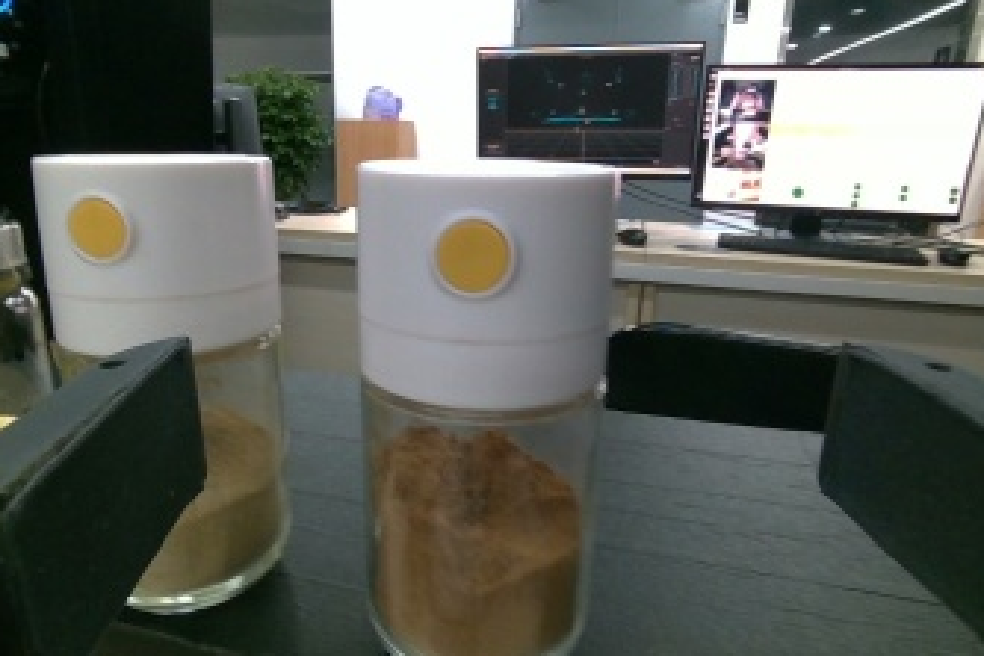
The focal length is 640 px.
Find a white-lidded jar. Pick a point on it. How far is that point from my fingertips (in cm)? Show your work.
Where the fingertips would meet: at (501, 354), depth ≈ 11.2 cm
White-lidded jar: at (486, 231), depth ≈ 12.0 cm
Ahead = object depth − fingertip depth = 12.0 − 11.2 = 0.8 cm
Right of the fingertips ≈ -0.2 cm
Down from the fingertips ≈ -2.2 cm
Total distance = √(ahead² + right² + down²) = √(0.8² + (-0.2)² + (-2.2)²) = 2.3 cm
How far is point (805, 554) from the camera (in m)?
0.215
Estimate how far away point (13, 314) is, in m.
0.210
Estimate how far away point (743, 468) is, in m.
0.272
